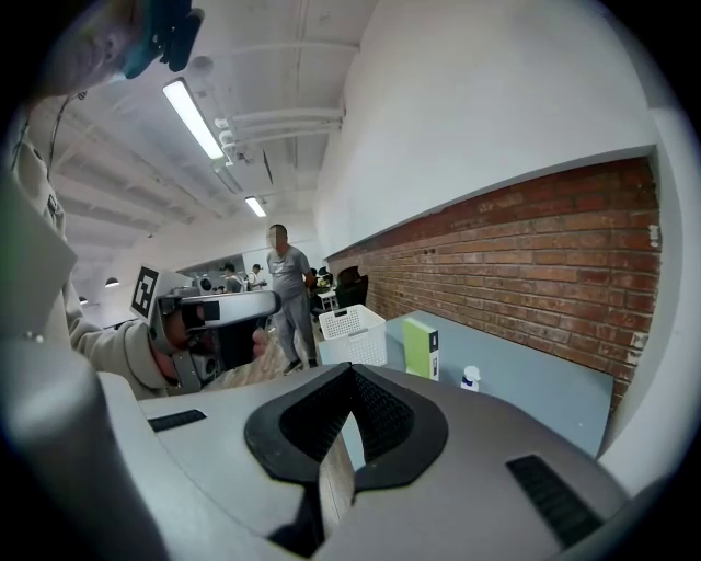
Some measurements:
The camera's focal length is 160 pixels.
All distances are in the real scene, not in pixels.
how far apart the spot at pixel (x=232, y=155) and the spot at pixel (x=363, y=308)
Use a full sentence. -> The actual distance between the spot at pixel (x=232, y=155) and the spot at pixel (x=363, y=308) is close to 230.4 cm.
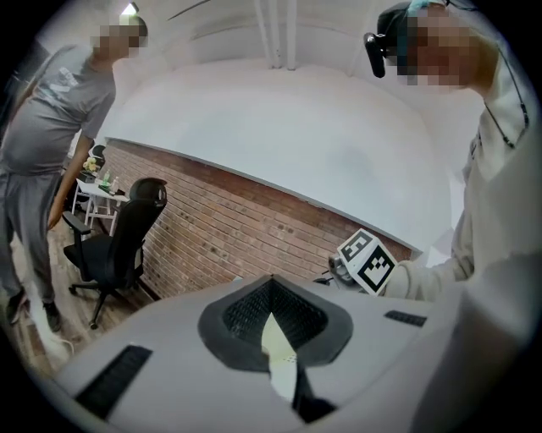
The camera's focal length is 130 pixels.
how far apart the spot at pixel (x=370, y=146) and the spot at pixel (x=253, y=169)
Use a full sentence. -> The actual distance between the spot at pixel (x=370, y=146) and the spot at pixel (x=253, y=169) is close to 87.3 cm.
